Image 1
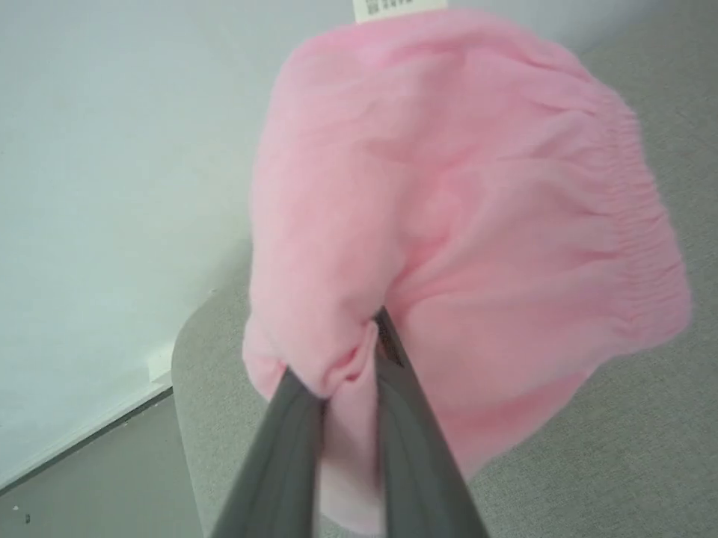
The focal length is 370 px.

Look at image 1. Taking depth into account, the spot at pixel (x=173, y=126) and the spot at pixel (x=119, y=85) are 6.4 centimetres apart.
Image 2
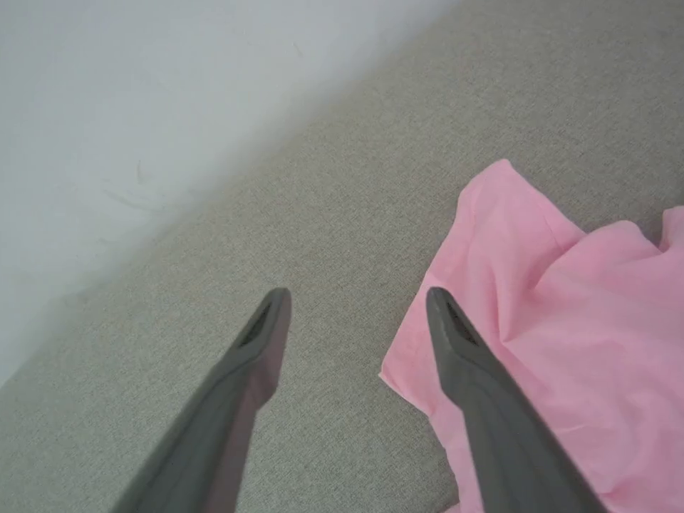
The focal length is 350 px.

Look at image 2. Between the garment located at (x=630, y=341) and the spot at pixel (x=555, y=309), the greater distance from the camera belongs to the spot at pixel (x=555, y=309).
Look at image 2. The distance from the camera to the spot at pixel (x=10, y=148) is 32.4 centimetres.
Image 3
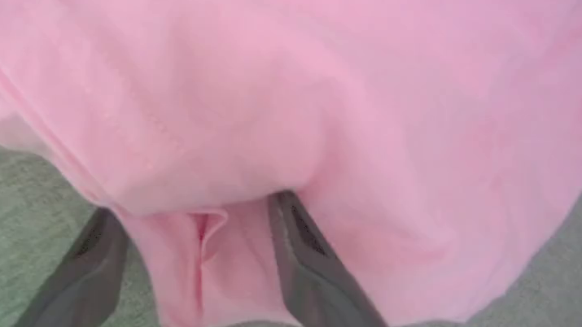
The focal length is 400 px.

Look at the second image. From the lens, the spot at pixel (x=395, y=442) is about 21.2 centimetres away.
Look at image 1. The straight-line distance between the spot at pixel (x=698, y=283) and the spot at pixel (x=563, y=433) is 15.7 centimetres.
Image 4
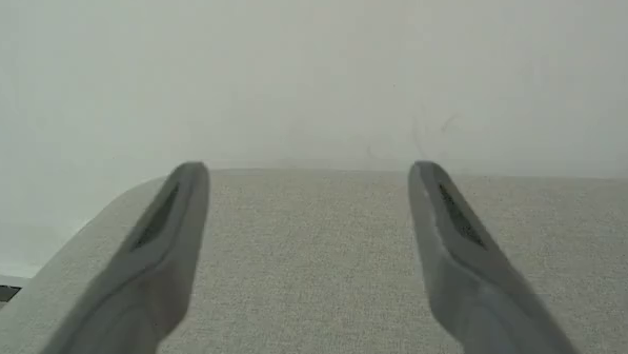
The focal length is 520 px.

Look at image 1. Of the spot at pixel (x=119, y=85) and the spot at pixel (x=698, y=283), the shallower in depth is the spot at pixel (x=698, y=283).
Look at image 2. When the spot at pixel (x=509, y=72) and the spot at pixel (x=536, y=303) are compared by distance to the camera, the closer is the spot at pixel (x=536, y=303).
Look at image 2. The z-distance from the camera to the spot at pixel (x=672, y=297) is 17.2 centimetres.
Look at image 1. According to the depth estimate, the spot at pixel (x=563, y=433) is 26.8 centimetres from the camera.
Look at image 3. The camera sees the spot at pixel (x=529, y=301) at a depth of 16.6 centimetres.
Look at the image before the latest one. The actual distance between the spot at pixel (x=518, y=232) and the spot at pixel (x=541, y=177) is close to 2.4 centimetres.
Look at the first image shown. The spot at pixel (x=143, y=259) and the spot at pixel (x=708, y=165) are 64.8 centimetres apart.
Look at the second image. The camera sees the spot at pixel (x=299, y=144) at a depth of 35.6 centimetres.
